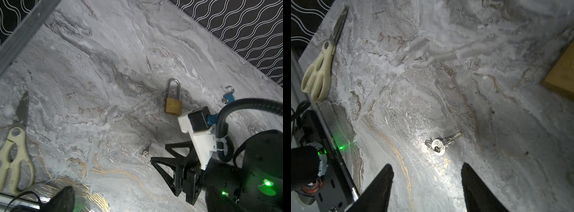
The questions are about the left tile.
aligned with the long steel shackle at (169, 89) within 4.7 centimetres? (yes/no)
No.
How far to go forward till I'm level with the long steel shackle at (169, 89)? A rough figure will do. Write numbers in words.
Thirty-seven centimetres.
